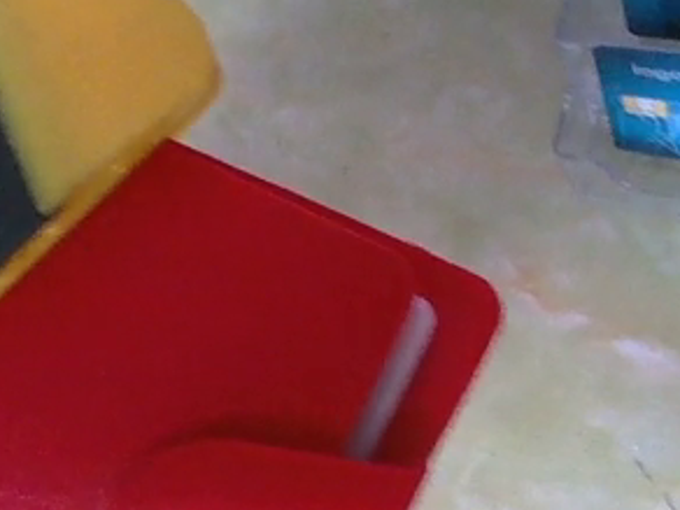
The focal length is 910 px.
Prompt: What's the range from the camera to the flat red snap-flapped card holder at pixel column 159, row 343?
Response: 0.14 meters

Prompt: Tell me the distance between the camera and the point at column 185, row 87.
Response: 0.13 meters

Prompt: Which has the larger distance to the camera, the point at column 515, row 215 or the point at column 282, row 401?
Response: the point at column 515, row 215

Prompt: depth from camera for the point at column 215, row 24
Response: 0.34 meters

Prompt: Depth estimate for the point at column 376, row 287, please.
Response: 0.14 meters

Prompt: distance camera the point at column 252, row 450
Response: 0.14 meters

